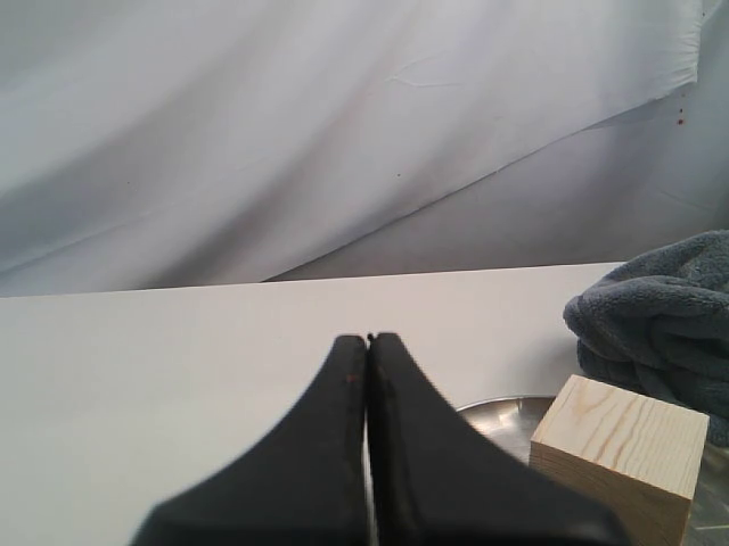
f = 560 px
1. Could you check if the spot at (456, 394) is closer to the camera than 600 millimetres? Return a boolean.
true
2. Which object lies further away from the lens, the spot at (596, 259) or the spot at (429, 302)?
the spot at (596, 259)
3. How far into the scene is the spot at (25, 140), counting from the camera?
about 614 millimetres
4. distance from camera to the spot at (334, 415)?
about 83 millimetres
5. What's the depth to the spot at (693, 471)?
about 204 millimetres
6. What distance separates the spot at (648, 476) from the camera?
about 204 millimetres
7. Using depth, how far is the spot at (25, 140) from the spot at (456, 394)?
about 533 millimetres
